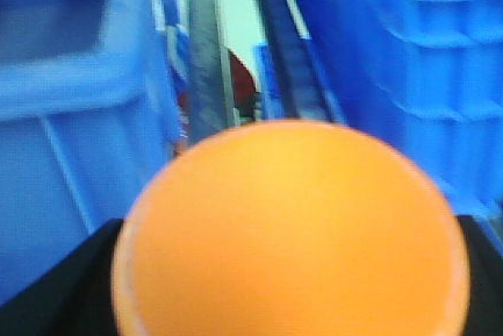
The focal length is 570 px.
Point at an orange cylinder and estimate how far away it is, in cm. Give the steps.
Position in the image: (289, 262)
Edge pixels: (114, 258), (466, 258)
Apparent size = 466 − 114 = 352 px
Actual size ≈ 5.1 cm
Distance from the camera = focal length × actual size / apparent size = 570 × 5.1 / 352 = 8.3 cm
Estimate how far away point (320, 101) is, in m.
0.51
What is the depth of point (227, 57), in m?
0.53
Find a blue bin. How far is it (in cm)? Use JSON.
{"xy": [50, 113], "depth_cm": 23.8}
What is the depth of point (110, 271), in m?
0.10
